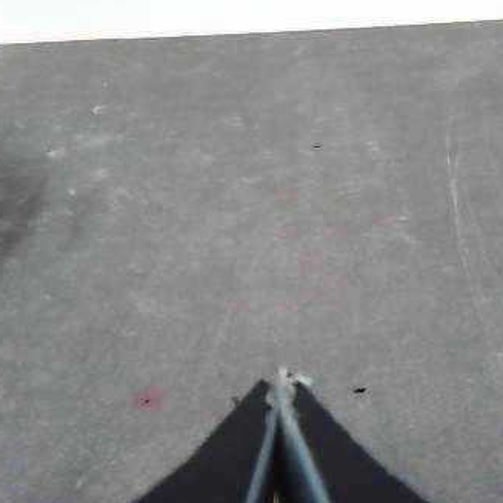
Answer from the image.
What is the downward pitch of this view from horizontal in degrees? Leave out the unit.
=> 33
